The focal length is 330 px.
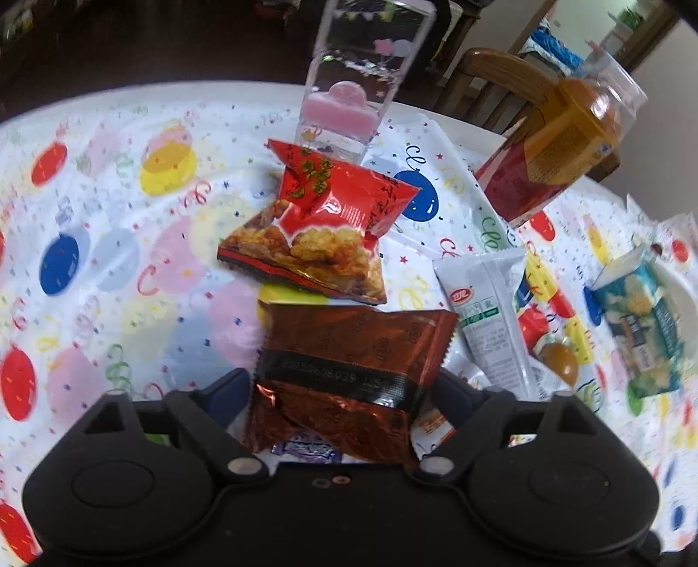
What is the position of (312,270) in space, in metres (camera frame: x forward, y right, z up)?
(0.177, -0.017, 0.014)

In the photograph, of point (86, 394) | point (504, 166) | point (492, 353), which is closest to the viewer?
point (86, 394)

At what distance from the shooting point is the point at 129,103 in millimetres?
213

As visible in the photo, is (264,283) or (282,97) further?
(282,97)

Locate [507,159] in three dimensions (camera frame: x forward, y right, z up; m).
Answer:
(0.224, 0.134, 0.112)

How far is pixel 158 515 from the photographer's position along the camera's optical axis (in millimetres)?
40

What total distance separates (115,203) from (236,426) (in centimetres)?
17.2

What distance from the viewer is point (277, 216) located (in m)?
0.16

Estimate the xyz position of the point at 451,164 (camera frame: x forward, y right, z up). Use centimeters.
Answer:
(25.3, 9.4, 11.4)

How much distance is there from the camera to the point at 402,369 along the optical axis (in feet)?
0.45

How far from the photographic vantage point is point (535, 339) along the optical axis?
23.3 centimetres

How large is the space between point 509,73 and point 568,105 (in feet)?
1.48

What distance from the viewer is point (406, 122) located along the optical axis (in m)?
0.27

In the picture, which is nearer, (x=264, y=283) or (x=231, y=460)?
(x=231, y=460)

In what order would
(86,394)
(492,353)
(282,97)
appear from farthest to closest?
1. (282,97)
2. (492,353)
3. (86,394)

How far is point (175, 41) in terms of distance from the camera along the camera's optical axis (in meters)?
1.23

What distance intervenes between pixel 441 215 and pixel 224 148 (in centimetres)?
17.9

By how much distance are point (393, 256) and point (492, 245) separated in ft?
0.32

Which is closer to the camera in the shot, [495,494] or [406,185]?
[495,494]

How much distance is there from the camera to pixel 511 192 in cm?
23.5

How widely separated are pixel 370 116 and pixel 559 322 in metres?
0.23

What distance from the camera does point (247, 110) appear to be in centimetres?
23.8

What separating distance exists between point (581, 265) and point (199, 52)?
185.4 cm
